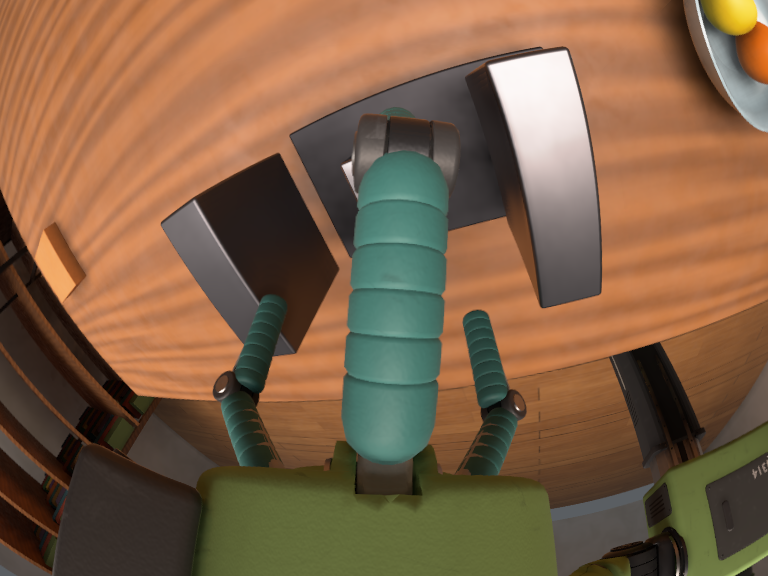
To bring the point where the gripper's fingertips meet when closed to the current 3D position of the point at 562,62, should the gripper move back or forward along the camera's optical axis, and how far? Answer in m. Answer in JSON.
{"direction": "back", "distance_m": 0.063}

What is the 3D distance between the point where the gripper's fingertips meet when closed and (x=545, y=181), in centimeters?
7.3

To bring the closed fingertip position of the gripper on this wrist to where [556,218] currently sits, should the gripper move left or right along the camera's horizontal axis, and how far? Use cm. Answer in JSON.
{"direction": "right", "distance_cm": 6.3}

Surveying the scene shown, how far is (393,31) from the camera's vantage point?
181 millimetres

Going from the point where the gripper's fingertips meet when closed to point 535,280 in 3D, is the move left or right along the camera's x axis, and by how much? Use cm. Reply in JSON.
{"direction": "right", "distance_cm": 6.5}

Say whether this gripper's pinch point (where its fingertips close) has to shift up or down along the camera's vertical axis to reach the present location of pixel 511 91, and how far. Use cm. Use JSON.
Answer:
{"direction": "up", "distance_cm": 5.0}

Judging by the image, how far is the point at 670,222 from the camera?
0.705 feet

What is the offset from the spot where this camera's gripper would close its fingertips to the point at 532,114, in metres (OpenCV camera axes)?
(0.048, -0.044, -0.050)

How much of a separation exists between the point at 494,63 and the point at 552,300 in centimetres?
9.4

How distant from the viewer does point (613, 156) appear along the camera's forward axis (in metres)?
0.200

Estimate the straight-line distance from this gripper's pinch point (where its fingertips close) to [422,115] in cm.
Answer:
13.0

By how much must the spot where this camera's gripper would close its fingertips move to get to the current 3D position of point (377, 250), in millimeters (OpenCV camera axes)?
(0, 6, -91)

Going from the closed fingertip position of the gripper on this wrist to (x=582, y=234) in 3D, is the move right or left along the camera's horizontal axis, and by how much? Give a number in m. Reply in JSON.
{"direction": "right", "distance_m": 0.076}

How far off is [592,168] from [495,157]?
6.7 centimetres

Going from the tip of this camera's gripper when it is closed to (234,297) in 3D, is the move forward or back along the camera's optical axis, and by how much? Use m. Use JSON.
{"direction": "forward", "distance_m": 0.020}

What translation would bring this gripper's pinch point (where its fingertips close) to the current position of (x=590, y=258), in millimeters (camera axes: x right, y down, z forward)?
(83, -1, -26)

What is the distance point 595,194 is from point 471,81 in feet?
0.260

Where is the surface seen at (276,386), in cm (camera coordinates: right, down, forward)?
(-17.9, 16.4, 48.2)

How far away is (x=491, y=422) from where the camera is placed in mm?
106

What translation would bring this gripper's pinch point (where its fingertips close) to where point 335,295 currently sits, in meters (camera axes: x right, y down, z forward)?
(-0.052, 0.019, 0.211)
